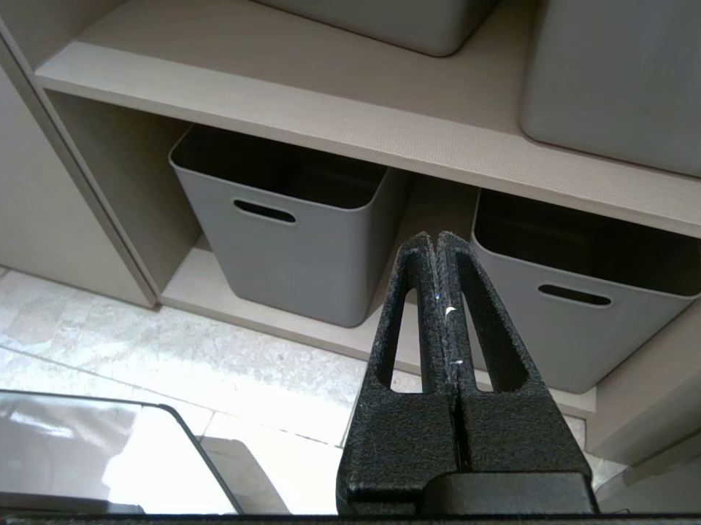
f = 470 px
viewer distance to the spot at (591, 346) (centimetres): 57.7
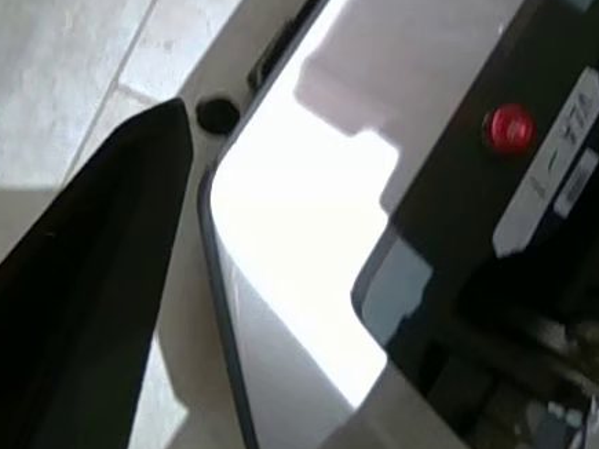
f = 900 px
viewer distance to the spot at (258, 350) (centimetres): 45.8
